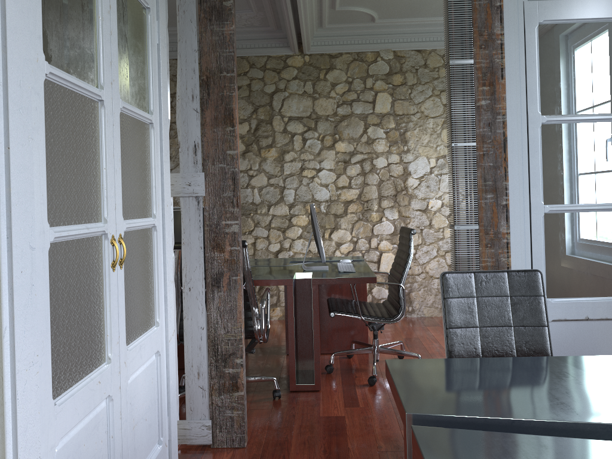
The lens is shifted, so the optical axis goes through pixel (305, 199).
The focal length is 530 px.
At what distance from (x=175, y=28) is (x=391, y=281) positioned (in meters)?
3.30

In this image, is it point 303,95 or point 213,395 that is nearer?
point 213,395

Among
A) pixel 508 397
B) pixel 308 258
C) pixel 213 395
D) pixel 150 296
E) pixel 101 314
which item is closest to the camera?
pixel 508 397

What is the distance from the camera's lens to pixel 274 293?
5.55 meters

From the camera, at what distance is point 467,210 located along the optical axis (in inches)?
103

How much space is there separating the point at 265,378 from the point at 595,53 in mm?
2561

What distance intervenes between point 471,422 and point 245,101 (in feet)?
15.1

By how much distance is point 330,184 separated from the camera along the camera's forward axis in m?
5.54

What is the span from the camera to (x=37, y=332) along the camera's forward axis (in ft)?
4.14

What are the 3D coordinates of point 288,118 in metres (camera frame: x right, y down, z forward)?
(-0.19, -0.86, 5.56)

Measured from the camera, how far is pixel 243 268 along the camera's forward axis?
3.02 m

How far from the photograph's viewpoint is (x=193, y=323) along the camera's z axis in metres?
2.69

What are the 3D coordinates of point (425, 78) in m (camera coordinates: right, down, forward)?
(1.25, -1.26, 5.50)

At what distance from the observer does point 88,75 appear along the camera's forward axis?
5.37 ft

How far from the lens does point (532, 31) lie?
2.54m

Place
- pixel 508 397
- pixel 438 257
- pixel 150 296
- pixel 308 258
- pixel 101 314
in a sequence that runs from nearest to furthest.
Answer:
pixel 508 397
pixel 101 314
pixel 150 296
pixel 308 258
pixel 438 257

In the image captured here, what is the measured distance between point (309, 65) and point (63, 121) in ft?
14.1

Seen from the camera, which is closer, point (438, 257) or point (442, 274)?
point (442, 274)

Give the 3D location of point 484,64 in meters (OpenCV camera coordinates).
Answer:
(0.86, -0.65, 2.55)

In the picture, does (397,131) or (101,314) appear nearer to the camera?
(101,314)

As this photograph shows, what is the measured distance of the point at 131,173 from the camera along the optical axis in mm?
1990

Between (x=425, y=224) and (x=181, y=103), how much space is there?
3.46 meters

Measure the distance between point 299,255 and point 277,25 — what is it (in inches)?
92.4
